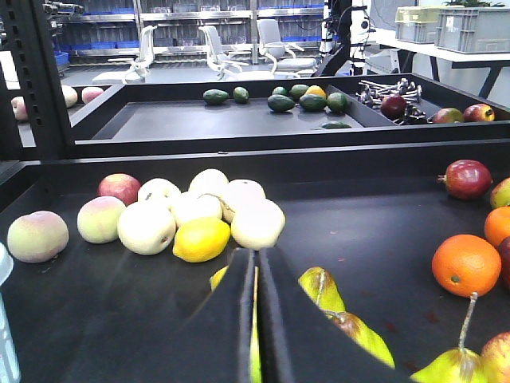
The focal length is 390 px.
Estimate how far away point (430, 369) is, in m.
0.341
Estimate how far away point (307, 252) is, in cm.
61.6
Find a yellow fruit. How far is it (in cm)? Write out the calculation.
Position in the image: (201, 239)
Opposite edges: (174, 239), (228, 239)
Size in the image = 228 - 174 = 54 px
Real size: about 8.0 cm
Distance = focal length * real size / size in the image = 390 * 8.0 / 54 = 57.8 cm
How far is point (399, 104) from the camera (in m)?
1.218
